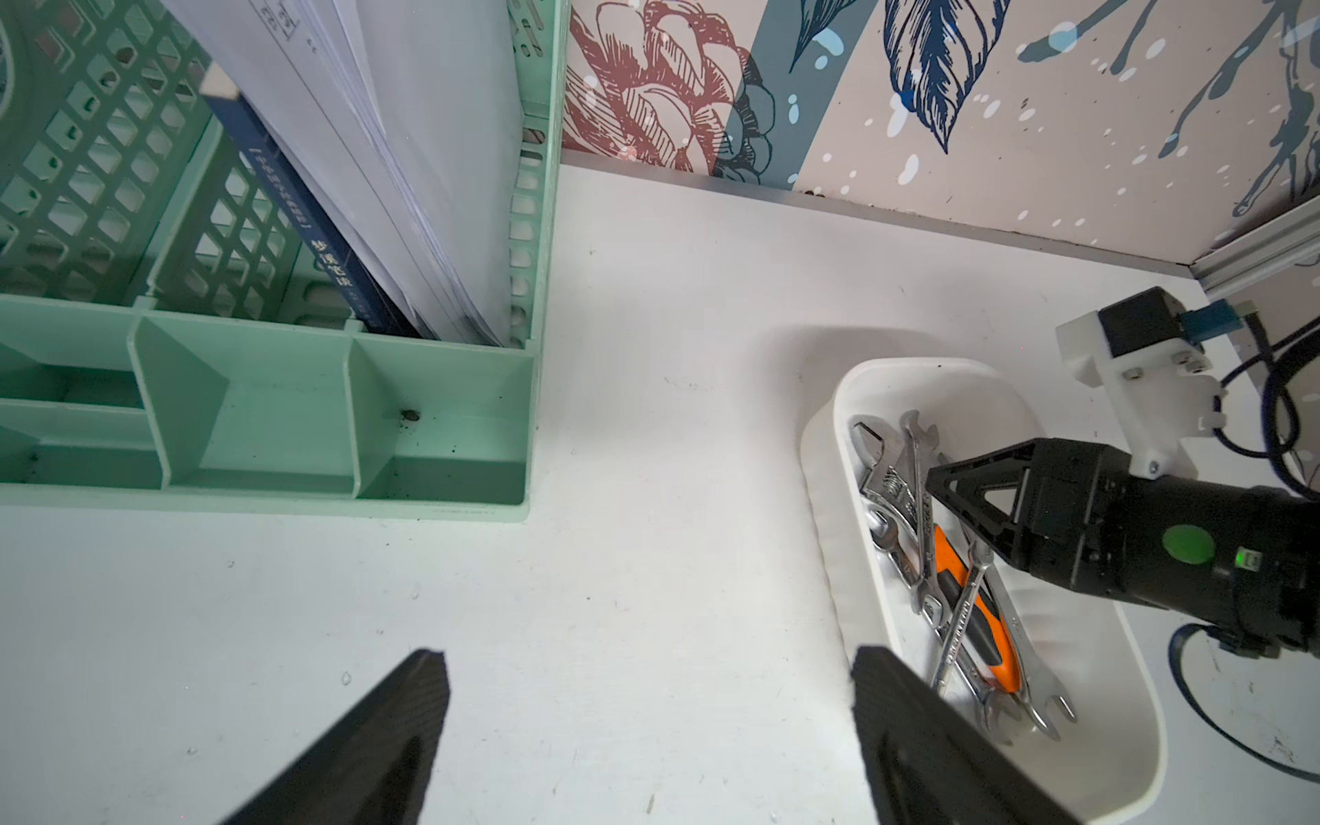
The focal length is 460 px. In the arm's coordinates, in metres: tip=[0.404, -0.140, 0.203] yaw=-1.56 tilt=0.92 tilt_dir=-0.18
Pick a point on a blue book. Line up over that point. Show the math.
Blue book: at (373, 307)
Going straight down, the gripper lands at: (571, 642)
Offset right in the picture ≈ -0.108 m
Offset up in the picture ≈ 0.133 m
Picture right, in the arm's axes = (cos(yaw), sin(yaw)) = (cos(-1.56), sin(-1.56)) = (0.011, -1.000)
Picture up, in the arm's axes = (-sin(yaw), cos(yaw)) = (1.000, 0.011)
Move = offset right * picture right + offset up * picture up = -0.108 * (0.011, -1.000) + 0.133 * (1.000, 0.011) = (0.132, 0.109) m
Goal = tip + move = (0.404, -0.140) + (0.132, 0.109) = (0.536, -0.031) m
Distance to move = sqrt(0.132^2 + 0.109^2) = 0.171 m
Lined up before moving (within 0.02 m)? 0.171 >= 0.02, so no
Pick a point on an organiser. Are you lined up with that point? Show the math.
Organiser: at (199, 385)
Going straight down, the gripper lands at: (571, 642)
Offset right in the picture ≈ -0.195 m
Offset up in the picture ≈ 0.110 m
Picture right, in the arm's axes = (cos(yaw), sin(yaw)) = (cos(-1.56), sin(-1.56)) = (0.011, -1.000)
Picture up, in the arm's axes = (-sin(yaw), cos(yaw)) = (1.000, 0.011)
Move = offset right * picture right + offset up * picture up = -0.195 * (0.011, -1.000) + 0.110 * (1.000, 0.011) = (0.108, 0.196) m
Goal = tip + move = (0.404, -0.140) + (0.108, 0.196) = (0.512, 0.056) m
Distance to move = sqrt(0.108^2 + 0.196^2) = 0.224 m
Lined up (within 0.02 m)? 0.224 >= 0.02, so no
